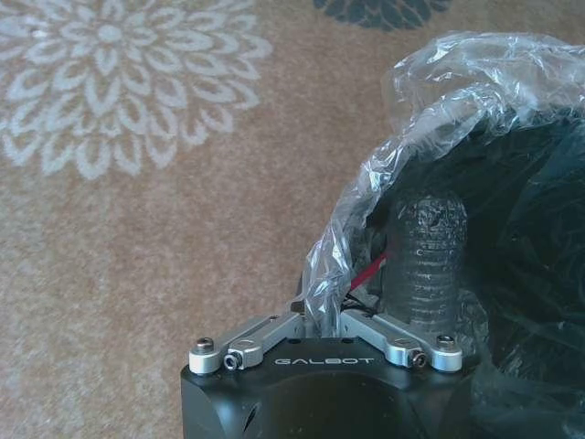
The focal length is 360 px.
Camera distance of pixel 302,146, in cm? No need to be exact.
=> 50 centimetres.
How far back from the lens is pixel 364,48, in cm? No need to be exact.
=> 58 centimetres.
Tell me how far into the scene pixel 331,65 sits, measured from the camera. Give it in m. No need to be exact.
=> 0.55 metres.
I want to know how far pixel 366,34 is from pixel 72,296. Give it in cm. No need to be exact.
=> 57 centimetres.
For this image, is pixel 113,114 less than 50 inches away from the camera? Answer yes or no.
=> Yes.
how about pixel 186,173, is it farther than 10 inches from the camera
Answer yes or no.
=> Yes.
